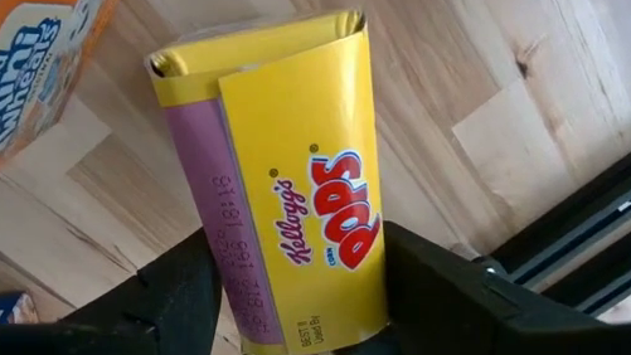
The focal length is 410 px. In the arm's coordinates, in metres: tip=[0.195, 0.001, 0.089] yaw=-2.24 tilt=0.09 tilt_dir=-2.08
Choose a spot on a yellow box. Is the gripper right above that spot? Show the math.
Yellow box: at (296, 180)
Where the gripper would land: (306, 237)
Offset right in the image ~ -0.008 m
Offset up in the image ~ 0.026 m
Image right, in the arm's axes = (cos(yaw), sin(yaw)) = (cos(-2.24), sin(-2.24)) = (-0.620, -0.784)
Image up, in the arm's axes = (-sin(yaw), cos(yaw)) = (0.784, -0.620)
Move = offset right * image right + offset up * image up = -0.008 * (-0.620, -0.784) + 0.026 * (0.784, -0.620) = (0.025, -0.010) m
Goal = tip + move = (0.195, 0.001) + (0.025, -0.010) = (0.220, -0.009) m
Length of the move = sqrt(0.025**2 + (-0.010)**2) = 0.027 m
Lined up (within 0.02 m)? 0.027 >= 0.02, so no
